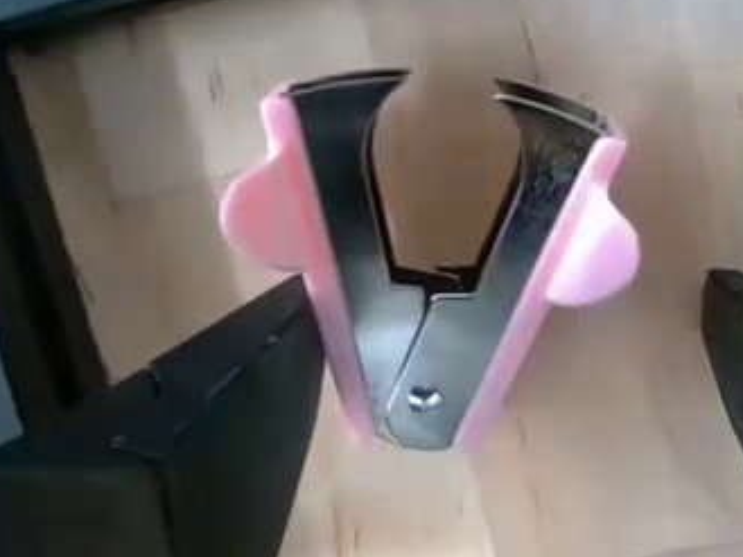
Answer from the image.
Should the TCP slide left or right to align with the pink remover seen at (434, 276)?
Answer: left
